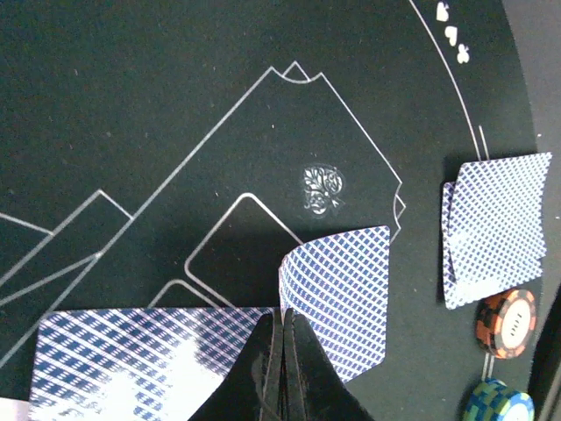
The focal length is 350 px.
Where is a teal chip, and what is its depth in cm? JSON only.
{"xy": [500, 403], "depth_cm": 18.1}
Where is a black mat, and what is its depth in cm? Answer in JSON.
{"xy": [176, 115], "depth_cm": 10.1}
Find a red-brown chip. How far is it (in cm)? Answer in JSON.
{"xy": [507, 324], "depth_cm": 18.4}
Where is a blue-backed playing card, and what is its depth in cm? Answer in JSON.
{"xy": [342, 281], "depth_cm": 13.2}
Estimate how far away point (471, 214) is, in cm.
16.8
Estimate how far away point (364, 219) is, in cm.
14.0
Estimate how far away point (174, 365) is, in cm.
10.7
